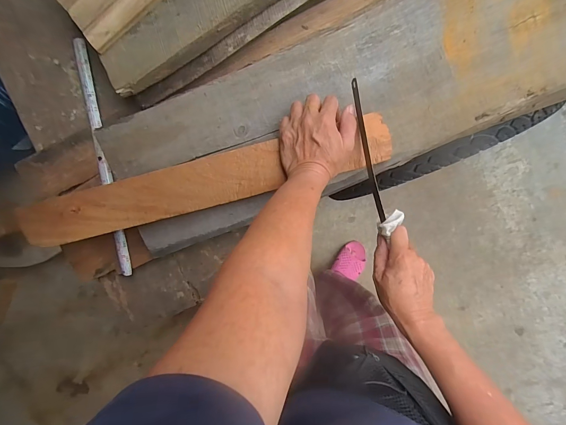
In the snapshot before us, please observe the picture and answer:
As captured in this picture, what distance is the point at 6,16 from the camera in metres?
0.511

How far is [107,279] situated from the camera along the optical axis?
1.782 feet

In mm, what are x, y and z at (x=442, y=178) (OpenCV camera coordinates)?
(556, -119, 1068)

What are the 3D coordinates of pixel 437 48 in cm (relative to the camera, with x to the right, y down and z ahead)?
(21.7, -23.0, 43.0)

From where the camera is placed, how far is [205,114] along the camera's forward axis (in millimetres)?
462

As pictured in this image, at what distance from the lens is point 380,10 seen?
0.427 m

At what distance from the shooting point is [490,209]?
1083 millimetres

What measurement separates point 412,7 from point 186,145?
377 mm

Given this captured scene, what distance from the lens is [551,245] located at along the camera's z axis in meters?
1.071

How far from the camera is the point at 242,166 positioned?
442 mm

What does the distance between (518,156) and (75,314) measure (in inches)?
73.98

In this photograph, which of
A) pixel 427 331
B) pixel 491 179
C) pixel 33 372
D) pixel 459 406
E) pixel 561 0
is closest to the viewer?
pixel 459 406

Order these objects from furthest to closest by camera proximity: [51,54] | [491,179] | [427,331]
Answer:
1. [491,179]
2. [51,54]
3. [427,331]

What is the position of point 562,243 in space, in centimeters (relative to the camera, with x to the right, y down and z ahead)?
(98.0, 10.8, 106.9)

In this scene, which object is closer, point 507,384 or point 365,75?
point 365,75

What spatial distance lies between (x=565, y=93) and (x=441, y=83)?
0.594 ft

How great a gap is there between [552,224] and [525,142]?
301 millimetres

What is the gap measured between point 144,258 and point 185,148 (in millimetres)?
207

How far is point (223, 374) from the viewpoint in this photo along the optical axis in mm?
144

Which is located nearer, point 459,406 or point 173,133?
point 459,406

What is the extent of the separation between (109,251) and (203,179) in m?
0.226

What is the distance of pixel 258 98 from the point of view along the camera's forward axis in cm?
45.5

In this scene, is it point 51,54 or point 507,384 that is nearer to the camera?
point 51,54
